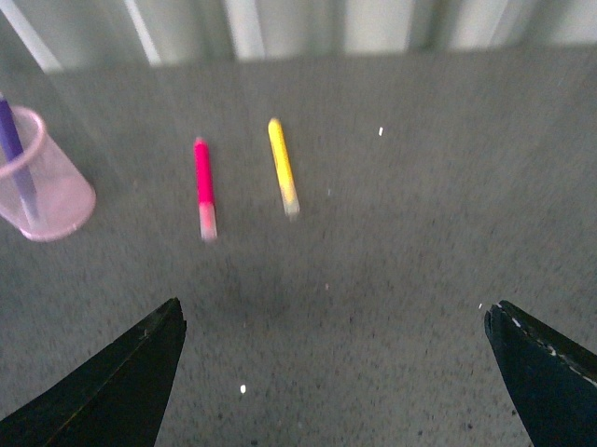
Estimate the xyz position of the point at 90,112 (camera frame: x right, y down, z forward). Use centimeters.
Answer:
(-27.9, -15.6, 49.5)

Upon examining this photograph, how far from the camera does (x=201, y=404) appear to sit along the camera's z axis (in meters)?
0.29

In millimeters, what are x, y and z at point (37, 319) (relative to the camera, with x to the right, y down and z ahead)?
(-235, 83, 331)

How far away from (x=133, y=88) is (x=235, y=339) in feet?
1.31

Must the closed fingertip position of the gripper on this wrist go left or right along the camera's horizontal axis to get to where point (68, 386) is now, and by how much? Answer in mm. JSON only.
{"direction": "left", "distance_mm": 50}

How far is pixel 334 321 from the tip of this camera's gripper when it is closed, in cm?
22.4

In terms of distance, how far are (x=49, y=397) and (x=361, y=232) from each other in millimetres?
318

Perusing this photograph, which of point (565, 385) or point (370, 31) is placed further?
point (370, 31)

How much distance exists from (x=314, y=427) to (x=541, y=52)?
22.14 inches

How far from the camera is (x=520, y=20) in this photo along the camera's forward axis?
0.53m

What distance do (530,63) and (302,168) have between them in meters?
0.36

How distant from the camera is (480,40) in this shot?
523 millimetres

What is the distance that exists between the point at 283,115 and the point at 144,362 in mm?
423

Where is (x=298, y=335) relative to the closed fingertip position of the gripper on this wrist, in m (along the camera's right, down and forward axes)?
(-0.008, 0.068, 0.210)

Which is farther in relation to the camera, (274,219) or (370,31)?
(370,31)

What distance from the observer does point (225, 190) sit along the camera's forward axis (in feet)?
1.32

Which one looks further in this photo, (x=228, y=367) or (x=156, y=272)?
(x=156, y=272)

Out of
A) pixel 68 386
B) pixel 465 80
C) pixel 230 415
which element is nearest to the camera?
pixel 68 386

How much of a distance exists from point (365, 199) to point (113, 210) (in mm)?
268

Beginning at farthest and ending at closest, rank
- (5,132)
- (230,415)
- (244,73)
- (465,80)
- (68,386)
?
(244,73), (465,80), (5,132), (230,415), (68,386)

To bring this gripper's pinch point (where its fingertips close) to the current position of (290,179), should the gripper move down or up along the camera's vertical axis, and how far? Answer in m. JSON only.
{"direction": "up", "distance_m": 0.075}

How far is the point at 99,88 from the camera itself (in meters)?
0.52

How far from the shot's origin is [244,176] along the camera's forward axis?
0.41 m

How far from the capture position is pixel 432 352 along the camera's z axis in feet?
0.97

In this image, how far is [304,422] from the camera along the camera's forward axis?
0.28m

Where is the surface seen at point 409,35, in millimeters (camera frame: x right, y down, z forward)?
(157, -273, 522)

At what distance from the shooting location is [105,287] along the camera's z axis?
346mm
